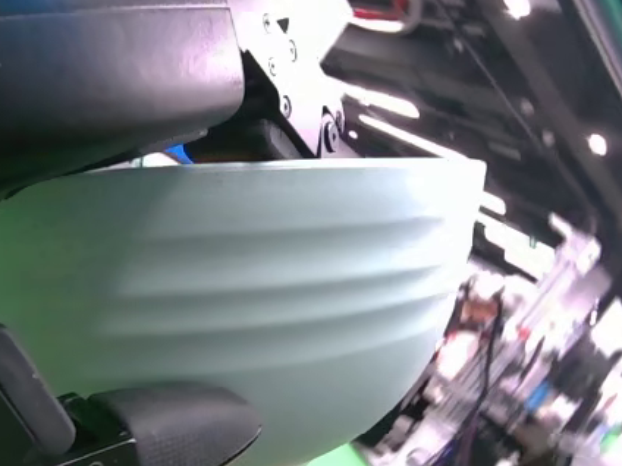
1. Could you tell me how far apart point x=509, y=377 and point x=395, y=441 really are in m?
~0.66 m
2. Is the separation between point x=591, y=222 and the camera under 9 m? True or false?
True
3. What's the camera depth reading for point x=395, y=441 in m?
~2.91 m
